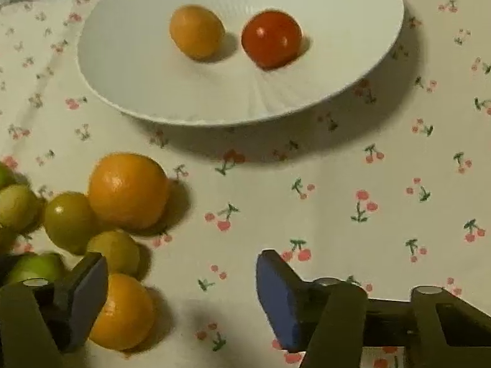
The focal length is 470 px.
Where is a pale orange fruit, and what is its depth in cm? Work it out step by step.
Location: (197, 32)
Edge pixels: (169, 24), (222, 41)
Span in the image = √((222 − 169)² + (41 − 24)²) = 56 px
Physical span ≈ 3.7 cm
Depth = focal length × physical span ÷ span in the image = 470 × 3.7 ÷ 56 = 31.1 cm
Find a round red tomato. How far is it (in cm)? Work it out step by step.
Location: (271, 39)
Edge pixels: (253, 17), (292, 61)
Span in the image = √((292 − 253)² + (61 − 17)²) = 59 px
Physical span ≈ 3.6 cm
Depth = focal length × physical span ÷ span in the image = 470 × 3.6 ÷ 59 = 28.7 cm
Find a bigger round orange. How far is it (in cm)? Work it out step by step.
Location: (129, 191)
Edge pixels: (88, 182), (168, 200)
Span in the image = √((168 − 88)² + (200 − 182)²) = 82 px
Physical span ≈ 4.2 cm
Depth = focal length × physical span ÷ span in the image = 470 × 4.2 ÷ 82 = 24.1 cm
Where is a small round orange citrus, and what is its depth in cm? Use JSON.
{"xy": [123, 312], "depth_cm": 18.7}
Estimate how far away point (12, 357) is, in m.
0.066
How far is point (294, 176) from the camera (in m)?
0.238
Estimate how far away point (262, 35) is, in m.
0.274
